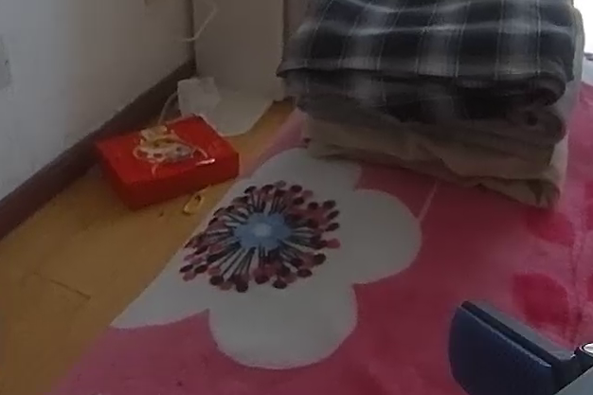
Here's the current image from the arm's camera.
- Is the red box at (183, 156) supposed to come closer to the camera or go farther from the camera to get to the dark plaid shirt at (431, 41)? Return JSON.
- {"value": "closer"}
- From the camera's view, to reach the dark plaid shirt at (431, 41), which way must the red box at (183, 156) travel horizontally? Return JSON.
- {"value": "right"}
- Which way in the image, up or down, should the robot move the red box at (183, 156) to put it at the dark plaid shirt at (431, 41)? Return JSON.
- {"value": "up"}
